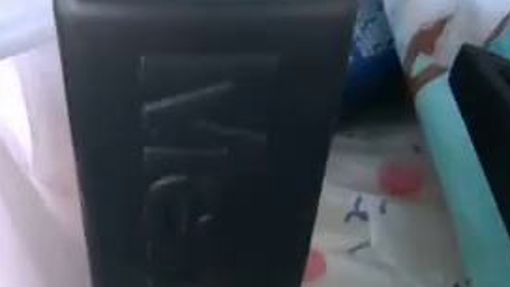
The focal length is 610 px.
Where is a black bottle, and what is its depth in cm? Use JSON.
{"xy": [207, 6], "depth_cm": 6.6}
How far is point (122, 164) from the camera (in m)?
0.080
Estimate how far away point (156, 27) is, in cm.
6.8
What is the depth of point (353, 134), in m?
0.181
